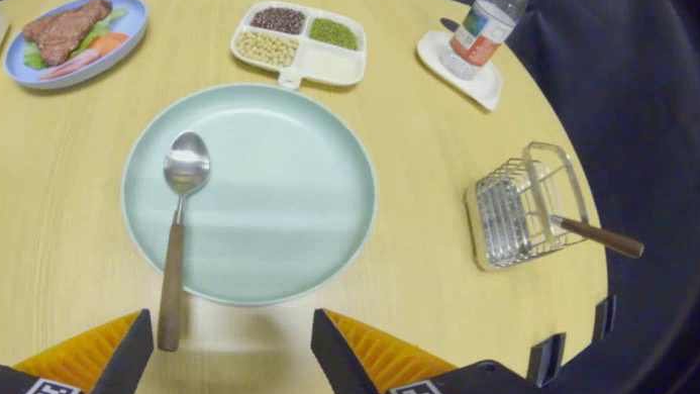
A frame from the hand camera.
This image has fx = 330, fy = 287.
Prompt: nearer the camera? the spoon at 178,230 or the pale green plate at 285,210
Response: the spoon

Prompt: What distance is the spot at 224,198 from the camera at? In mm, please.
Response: 248 mm

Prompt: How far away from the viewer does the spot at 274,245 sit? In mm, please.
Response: 245 mm

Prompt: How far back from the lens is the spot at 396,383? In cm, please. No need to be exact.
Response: 9 cm

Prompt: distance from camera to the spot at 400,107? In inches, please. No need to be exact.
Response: 14 in

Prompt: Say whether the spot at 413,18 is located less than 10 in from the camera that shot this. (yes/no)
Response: no

